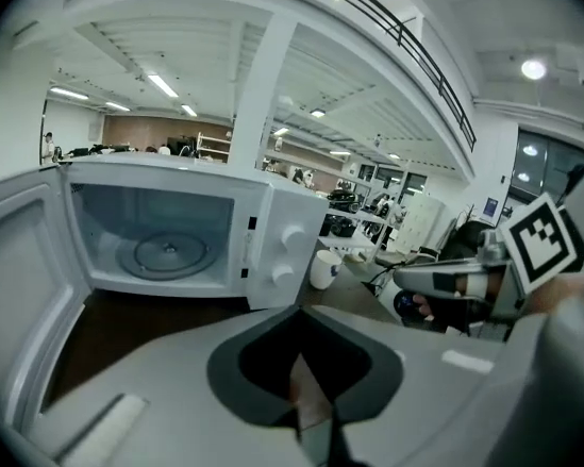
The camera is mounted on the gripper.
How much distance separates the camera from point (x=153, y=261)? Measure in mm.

274 millimetres.

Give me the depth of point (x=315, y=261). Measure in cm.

41.1 centimetres.

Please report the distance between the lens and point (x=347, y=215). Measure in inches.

70.2 inches.

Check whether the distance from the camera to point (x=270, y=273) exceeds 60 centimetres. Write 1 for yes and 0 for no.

0

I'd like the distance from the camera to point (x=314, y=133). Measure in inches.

69.9 inches.

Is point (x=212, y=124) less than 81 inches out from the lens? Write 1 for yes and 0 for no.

0

